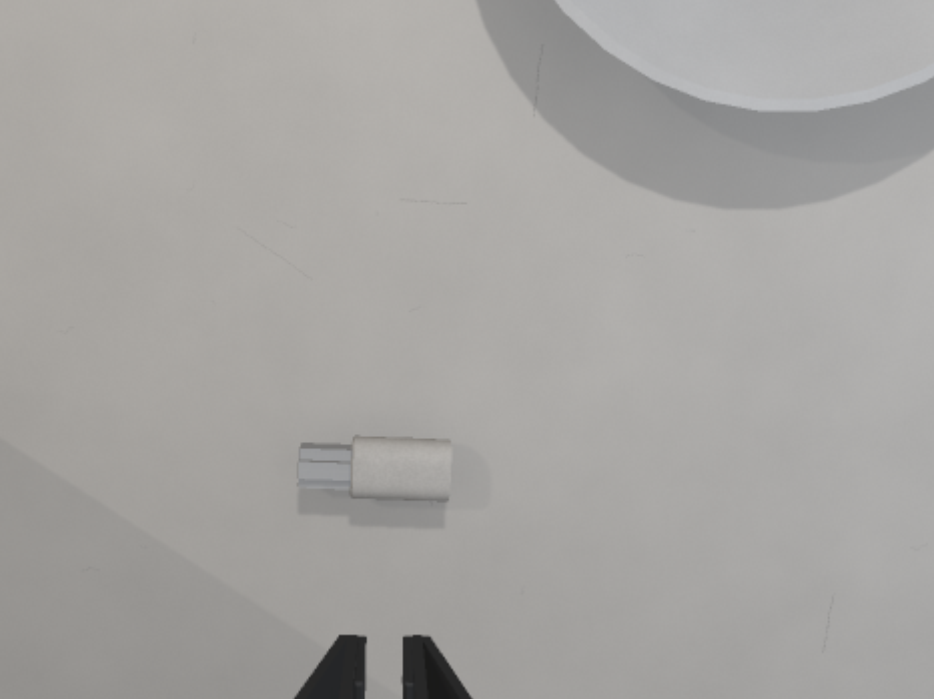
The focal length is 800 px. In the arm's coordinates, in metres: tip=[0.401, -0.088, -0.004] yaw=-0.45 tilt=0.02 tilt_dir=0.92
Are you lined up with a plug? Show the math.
Plug: at (379, 467)
Going straight down, the gripper lands at: (385, 497)
Error right in the picture ≈ -0.001 m
Error up in the picture ≈ 0.009 m
Picture right, in the arm's axes = (cos(yaw), sin(yaw)) = (cos(-0.45), sin(-0.45)) = (0.900, -0.435)
Picture up, in the arm's axes = (-sin(yaw), cos(yaw)) = (0.435, 0.900)
Move = error right × picture right + error up × picture up = -0.001 × (0.900, -0.435) + 0.009 × (0.435, 0.900) = (0.003, 0.009) m
New position = tip + move = (0.401, -0.088) + (0.003, 0.009) = (0.404, -0.079) m
Length of the move = √(0.003² + 0.009²) = 0.009 m
Lined up (within 0.02 m)? 0.009 < 0.02, so yes
